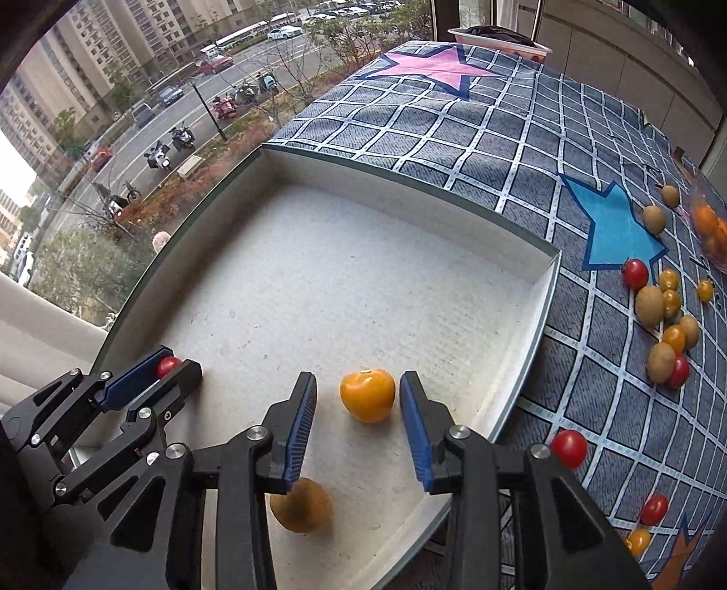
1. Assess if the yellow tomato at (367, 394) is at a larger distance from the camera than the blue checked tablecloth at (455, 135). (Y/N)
N
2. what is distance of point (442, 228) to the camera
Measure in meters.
Approx. 0.152 meters
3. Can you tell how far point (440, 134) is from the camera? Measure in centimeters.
Approx. 20.3 centimeters
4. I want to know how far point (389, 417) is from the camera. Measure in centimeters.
Approx. 12.5 centimeters
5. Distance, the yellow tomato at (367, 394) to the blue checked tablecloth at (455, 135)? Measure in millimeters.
Approx. 225 millimeters
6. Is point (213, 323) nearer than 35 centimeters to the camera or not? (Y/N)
Y
